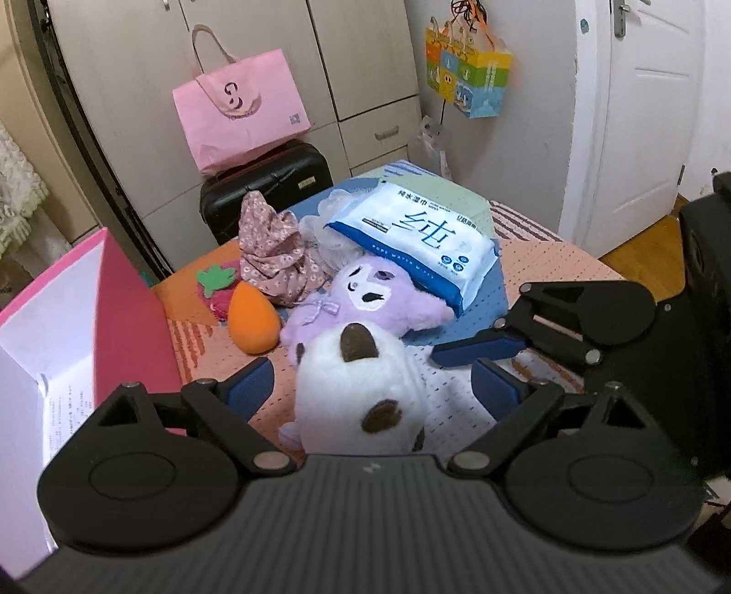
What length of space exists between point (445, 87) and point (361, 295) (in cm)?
86.8

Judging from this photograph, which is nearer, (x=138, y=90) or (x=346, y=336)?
(x=346, y=336)

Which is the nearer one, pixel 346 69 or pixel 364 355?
pixel 364 355

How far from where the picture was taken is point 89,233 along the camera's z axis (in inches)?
33.92

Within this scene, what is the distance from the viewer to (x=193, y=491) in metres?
0.044

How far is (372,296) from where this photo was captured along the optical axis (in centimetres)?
22.1

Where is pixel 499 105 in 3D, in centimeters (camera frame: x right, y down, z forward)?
(35.4, -47.9, 79.0)

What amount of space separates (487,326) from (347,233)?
0.413ft

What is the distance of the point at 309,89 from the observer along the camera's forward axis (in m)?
0.920

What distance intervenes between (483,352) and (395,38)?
1157 mm

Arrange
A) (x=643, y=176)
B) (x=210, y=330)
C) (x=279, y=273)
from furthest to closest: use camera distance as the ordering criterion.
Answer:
(x=643, y=176)
(x=210, y=330)
(x=279, y=273)

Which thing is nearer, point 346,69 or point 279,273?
point 279,273

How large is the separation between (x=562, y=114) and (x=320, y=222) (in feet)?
2.354

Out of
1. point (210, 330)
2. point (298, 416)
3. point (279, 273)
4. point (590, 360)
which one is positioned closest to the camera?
point (590, 360)

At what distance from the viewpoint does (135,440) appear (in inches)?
2.12

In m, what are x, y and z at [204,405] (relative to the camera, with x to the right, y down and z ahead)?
(-0.044, 0.033, 0.080)

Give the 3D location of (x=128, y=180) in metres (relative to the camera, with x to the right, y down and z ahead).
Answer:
(-0.689, -0.292, 0.768)

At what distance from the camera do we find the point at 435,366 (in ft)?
0.720

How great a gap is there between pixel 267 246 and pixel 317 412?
0.471 feet

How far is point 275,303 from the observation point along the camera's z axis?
28.2 cm

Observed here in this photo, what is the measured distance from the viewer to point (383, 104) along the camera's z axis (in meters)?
1.086

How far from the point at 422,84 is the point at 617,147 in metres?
0.715

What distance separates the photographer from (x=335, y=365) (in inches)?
6.04
